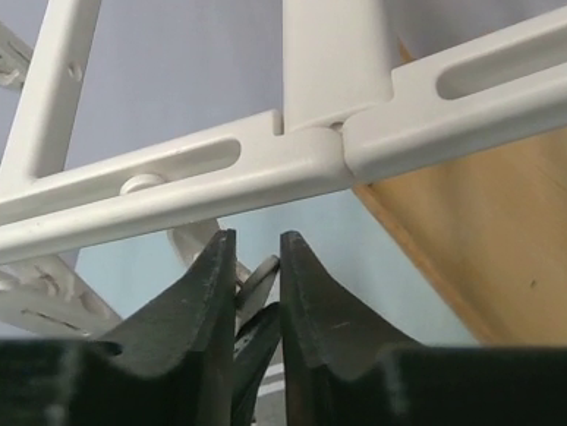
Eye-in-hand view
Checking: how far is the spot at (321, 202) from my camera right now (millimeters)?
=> 751
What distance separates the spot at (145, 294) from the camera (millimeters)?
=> 878
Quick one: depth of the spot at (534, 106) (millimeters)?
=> 108
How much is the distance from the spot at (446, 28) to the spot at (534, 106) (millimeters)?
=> 644
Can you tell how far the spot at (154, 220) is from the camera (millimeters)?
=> 134
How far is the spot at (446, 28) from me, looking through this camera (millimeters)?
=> 699
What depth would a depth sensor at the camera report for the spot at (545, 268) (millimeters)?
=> 538
